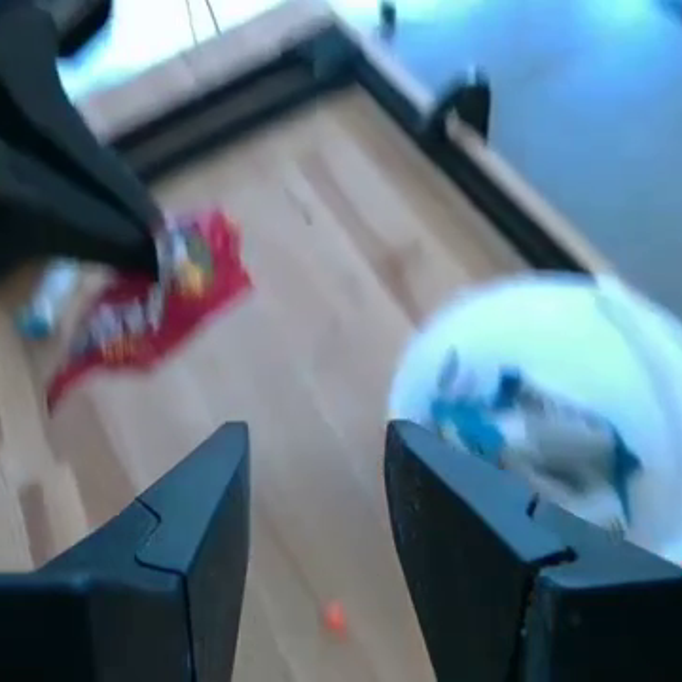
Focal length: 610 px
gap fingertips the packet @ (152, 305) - 8 cm
